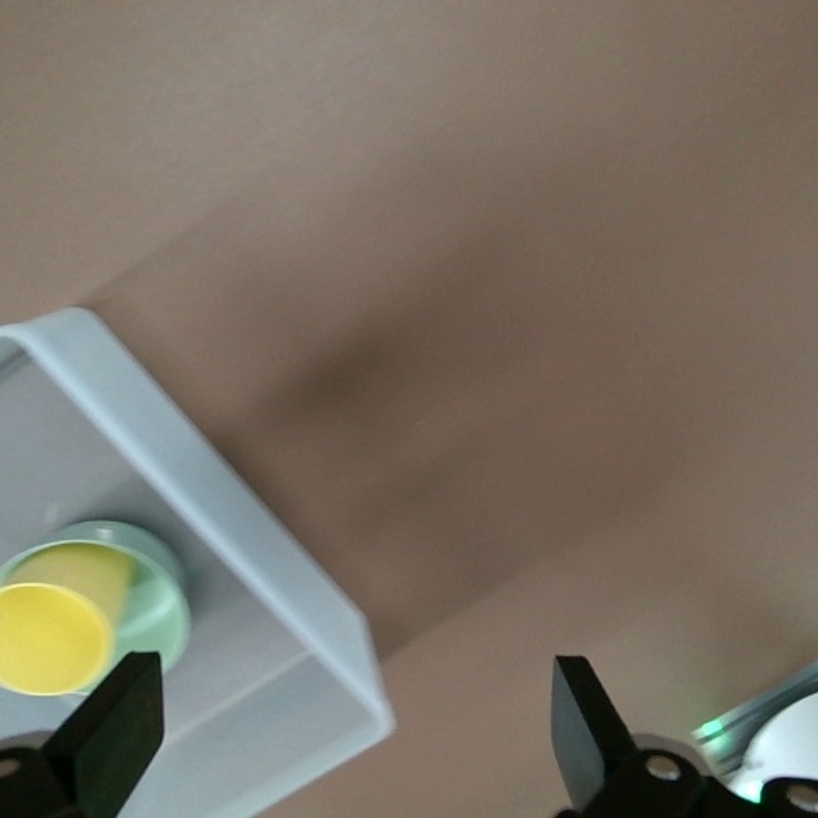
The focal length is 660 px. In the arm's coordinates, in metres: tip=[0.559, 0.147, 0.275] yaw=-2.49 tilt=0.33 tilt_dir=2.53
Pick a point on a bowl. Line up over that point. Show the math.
Bowl: pixel (162, 588)
Spot straight below the gripper: (338, 340)
Gap right in the image ≈ -0.126 m
Gap up in the image ≈ -0.148 m
Image right, in the arm's axes = (cos(yaw), sin(yaw)) = (cos(-2.49), sin(-2.49)) = (-0.795, -0.606)
Image up, in the arm's axes = (-sin(yaw), cos(yaw)) = (0.606, -0.795)
Move = gap right × image right + gap up × image up = -0.126 × (-0.795, -0.606) + (-0.148) × (0.606, -0.795) = (0.010, 0.194) m
Target = tip + move = (0.559, 0.147) + (0.010, 0.194) = (0.569, 0.341) m
Distance to move = √(0.010² + 0.194²) = 0.194 m
Lined up to begin with (within 0.02 m)? 0.194 ≥ 0.02, so no
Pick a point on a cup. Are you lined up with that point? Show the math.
Cup: pixel (41, 631)
Spot straight below the gripper: (338, 340)
Gap right in the image ≈ -0.172 m
Gap up in the image ≈ -0.123 m
Image right, in the arm's axes = (cos(yaw), sin(yaw)) = (cos(-2.49), sin(-2.49)) = (-0.795, -0.606)
Image up, in the arm's axes = (-sin(yaw), cos(yaw)) = (0.606, -0.795)
Move = gap right × image right + gap up × image up = -0.172 × (-0.795, -0.606) + (-0.123) × (0.606, -0.795) = (0.062, 0.202) m
Target = tip + move = (0.559, 0.147) + (0.062, 0.202) = (0.621, 0.349) m
Distance to move = √(0.062² + 0.202²) = 0.211 m
Lined up (within 0.02 m)? 0.211 ≥ 0.02, so no
